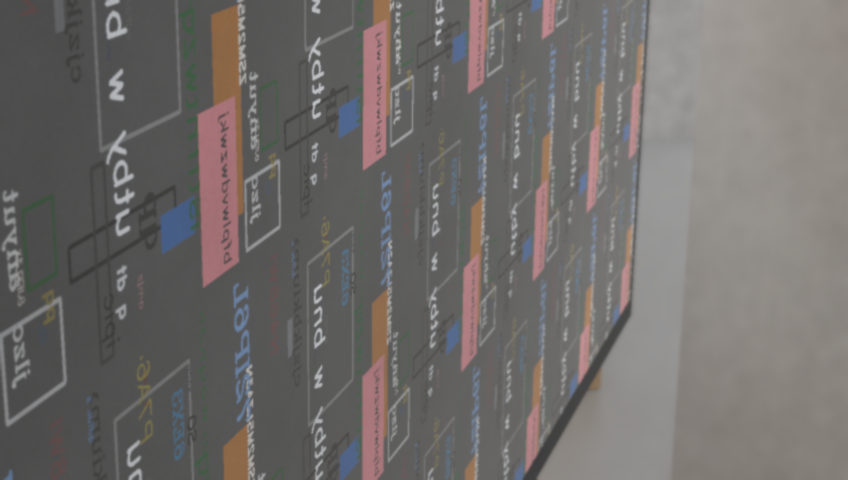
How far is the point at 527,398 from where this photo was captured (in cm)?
53.1

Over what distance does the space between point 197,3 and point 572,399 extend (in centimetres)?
37.3

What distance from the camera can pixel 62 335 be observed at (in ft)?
0.760

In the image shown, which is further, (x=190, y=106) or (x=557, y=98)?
(x=557, y=98)

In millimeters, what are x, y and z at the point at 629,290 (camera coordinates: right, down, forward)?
(91, 22, 703)

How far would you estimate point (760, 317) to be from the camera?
3.597 ft

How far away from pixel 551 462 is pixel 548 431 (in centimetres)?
211.4

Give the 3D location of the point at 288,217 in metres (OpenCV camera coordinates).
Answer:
(-0.027, -0.004, 0.310)

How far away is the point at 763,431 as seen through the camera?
1.102m

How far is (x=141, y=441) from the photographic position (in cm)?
26.0

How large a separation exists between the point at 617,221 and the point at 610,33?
9.2cm

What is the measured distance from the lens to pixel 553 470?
262.7 cm

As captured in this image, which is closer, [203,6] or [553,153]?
[203,6]

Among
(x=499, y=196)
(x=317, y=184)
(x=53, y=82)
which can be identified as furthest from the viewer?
(x=499, y=196)

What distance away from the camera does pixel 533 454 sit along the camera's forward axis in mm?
550

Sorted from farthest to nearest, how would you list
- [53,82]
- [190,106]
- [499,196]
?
1. [499,196]
2. [190,106]
3. [53,82]

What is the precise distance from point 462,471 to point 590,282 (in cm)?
17.1

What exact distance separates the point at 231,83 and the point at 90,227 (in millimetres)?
52

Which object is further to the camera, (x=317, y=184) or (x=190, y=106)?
(x=317, y=184)

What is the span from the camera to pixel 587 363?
627 mm

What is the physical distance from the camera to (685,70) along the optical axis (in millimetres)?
4669

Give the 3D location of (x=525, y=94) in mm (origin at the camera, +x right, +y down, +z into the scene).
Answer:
(31, -44, 481)

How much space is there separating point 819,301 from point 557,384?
1.563 feet
